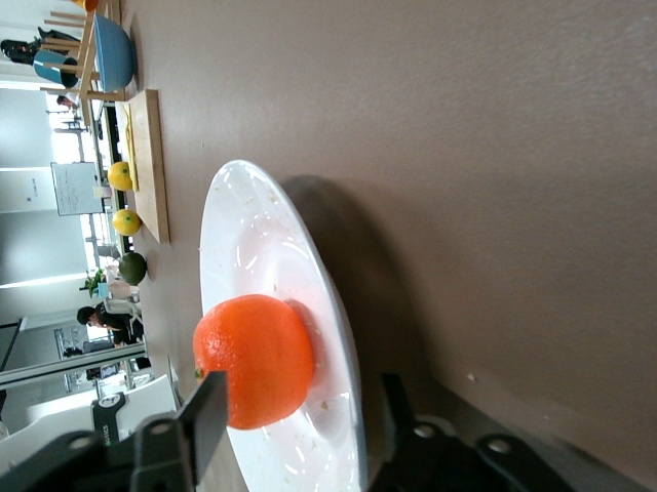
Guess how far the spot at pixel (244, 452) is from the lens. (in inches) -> 11.2
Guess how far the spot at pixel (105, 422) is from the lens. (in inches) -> 29.2
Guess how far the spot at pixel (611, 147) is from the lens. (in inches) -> 3.6
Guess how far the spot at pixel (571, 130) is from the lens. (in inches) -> 3.8
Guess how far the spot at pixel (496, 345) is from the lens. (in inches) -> 4.9
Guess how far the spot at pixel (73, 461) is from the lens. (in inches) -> 3.9
